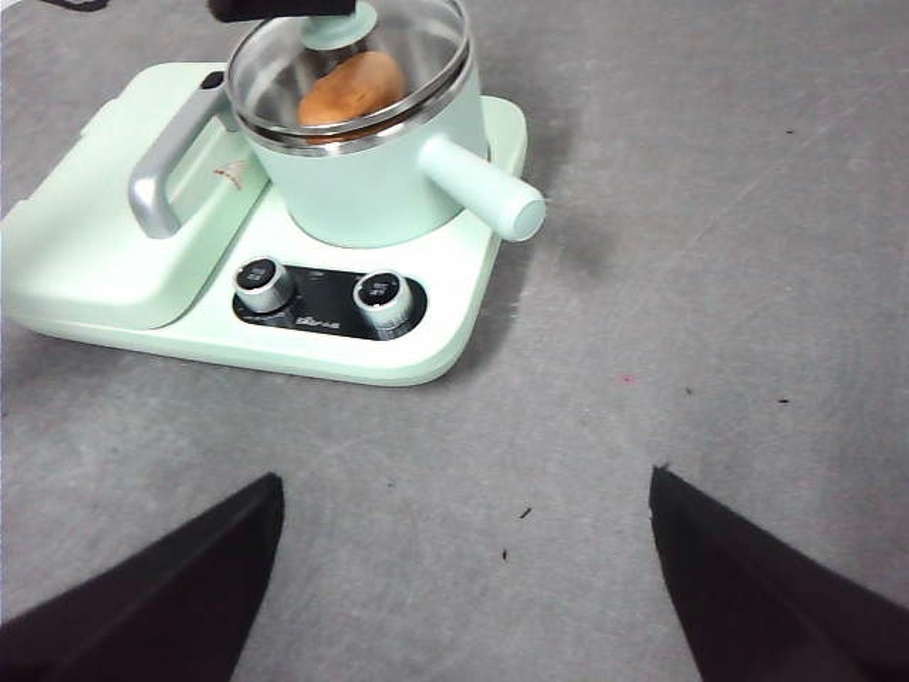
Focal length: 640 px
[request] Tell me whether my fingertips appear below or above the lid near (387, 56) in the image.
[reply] below
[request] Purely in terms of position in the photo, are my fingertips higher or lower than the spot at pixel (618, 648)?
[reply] higher
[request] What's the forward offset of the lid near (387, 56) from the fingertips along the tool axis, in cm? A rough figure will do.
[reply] 34 cm
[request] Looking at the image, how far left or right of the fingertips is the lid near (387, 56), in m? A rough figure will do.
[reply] left: 0.05 m
